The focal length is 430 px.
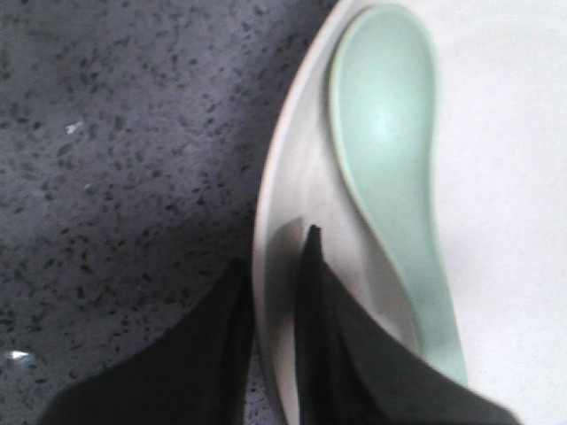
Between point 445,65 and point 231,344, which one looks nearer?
point 231,344

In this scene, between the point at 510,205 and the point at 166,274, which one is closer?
the point at 166,274

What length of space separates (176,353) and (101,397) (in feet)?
0.050

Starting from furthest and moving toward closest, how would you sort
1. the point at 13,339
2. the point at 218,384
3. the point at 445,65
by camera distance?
the point at 445,65, the point at 13,339, the point at 218,384

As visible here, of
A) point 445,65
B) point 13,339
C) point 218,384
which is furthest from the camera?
point 445,65

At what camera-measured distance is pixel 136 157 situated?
0.125 meters

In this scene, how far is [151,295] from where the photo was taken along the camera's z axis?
0.126 metres

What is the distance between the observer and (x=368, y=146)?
12.7 centimetres

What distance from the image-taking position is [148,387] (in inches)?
2.44

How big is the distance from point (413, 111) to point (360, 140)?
0.018m

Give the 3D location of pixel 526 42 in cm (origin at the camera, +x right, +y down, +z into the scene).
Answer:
(8.9, -5.6, 16.2)

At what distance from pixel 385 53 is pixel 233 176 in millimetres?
57

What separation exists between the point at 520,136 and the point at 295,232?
97 millimetres

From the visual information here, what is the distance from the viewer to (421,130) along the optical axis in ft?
0.425

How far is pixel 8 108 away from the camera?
0.376ft

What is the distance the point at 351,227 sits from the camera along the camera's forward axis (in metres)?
0.140

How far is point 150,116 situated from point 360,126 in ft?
0.199

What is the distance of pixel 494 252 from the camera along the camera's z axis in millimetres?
164

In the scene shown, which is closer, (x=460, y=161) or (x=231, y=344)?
(x=231, y=344)

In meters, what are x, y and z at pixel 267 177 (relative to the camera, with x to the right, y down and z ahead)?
(-0.004, -0.004, 0.107)

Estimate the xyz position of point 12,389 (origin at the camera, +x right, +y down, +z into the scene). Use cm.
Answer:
(-7.2, 5.2, 11.6)

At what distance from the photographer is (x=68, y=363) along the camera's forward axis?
12.0 cm

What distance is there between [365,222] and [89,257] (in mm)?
84
